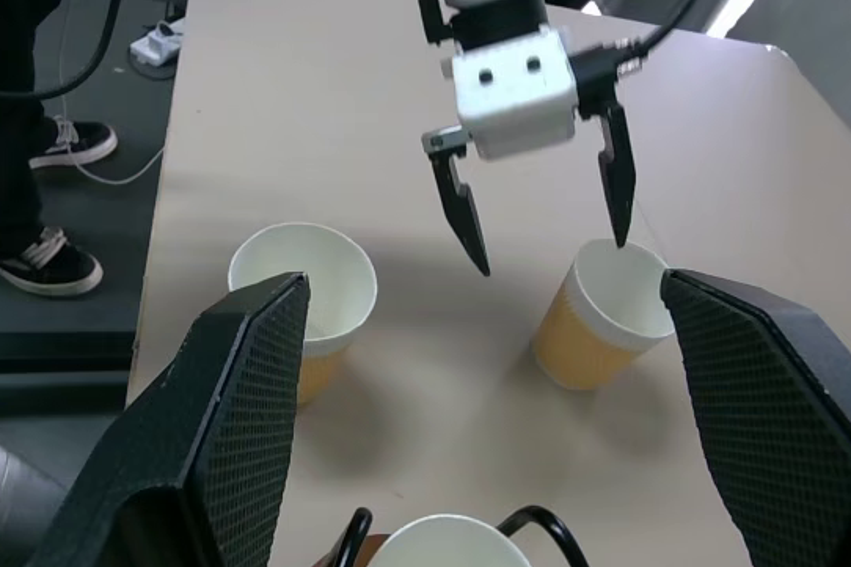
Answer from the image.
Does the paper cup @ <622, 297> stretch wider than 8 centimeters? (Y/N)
N
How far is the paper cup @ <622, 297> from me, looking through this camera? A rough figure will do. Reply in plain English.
In camera coordinates, the paper cup @ <622, 297> has a depth of 39 centimeters.
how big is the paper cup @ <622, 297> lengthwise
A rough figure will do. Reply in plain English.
Along its longest axis, the paper cup @ <622, 297> measures 10 centimeters.
